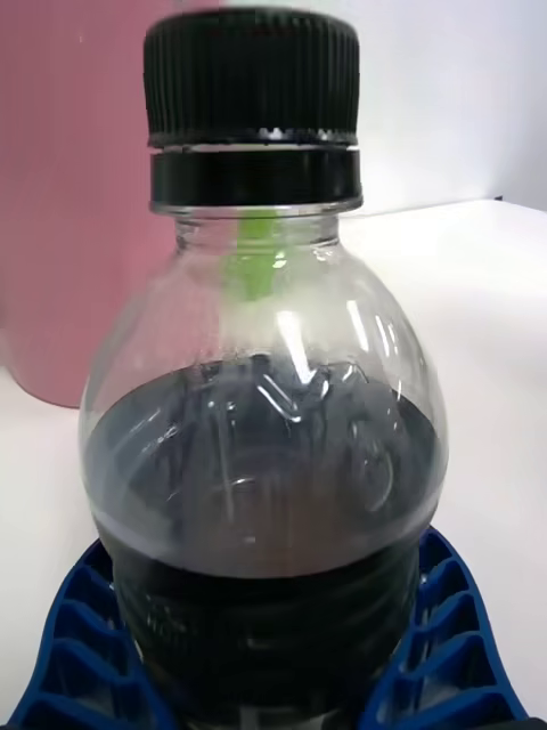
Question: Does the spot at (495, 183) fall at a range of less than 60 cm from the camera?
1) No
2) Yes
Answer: 1)

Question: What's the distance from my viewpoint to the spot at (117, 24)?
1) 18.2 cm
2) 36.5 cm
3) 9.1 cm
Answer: 1)

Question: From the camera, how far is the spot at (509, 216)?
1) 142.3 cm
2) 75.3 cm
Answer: 2)

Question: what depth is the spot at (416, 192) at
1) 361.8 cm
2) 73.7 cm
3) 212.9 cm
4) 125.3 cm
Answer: 2)

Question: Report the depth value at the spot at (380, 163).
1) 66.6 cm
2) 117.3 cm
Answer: 1)

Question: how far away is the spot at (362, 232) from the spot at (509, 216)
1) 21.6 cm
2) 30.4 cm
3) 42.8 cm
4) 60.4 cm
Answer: 2)

